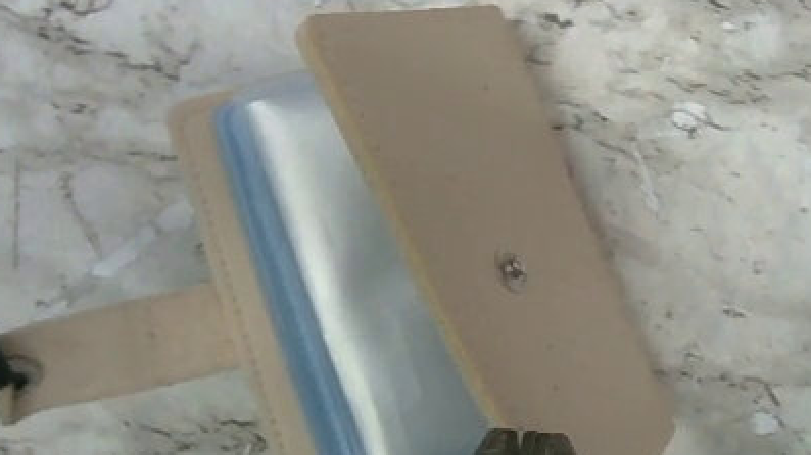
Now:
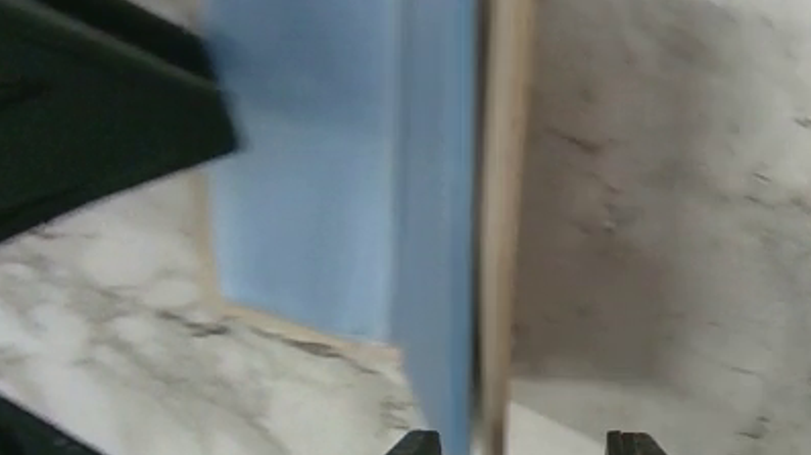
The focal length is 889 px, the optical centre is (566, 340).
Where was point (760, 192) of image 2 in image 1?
[692, 368]
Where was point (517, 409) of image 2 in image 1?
out of view
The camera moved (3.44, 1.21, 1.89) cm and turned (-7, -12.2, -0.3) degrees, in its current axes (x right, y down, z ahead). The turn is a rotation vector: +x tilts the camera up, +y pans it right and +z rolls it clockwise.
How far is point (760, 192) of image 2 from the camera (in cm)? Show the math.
Same point in image 1: (692, 368)
Lens distortion: small
Without the rotation = (692, 368) rotated by (7, 12.2, 0.3) degrees = (896, 258)
Shift in x = 896 - 760 = 136 px
Pixels from centre = 896 - 566 = 330 px
Depth = (focal length · move right - pixels from centre · move ahead) / shift = (889 · 3.44 - 330 · 1.89) / 136 = (3058.16 - 623.7) / 136 = 2434.46 / 136 = 17.9 cm
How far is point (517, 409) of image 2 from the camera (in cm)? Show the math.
Same point in image 1: out of view, so can't triangulate
Depth ≈ 22.6 cm
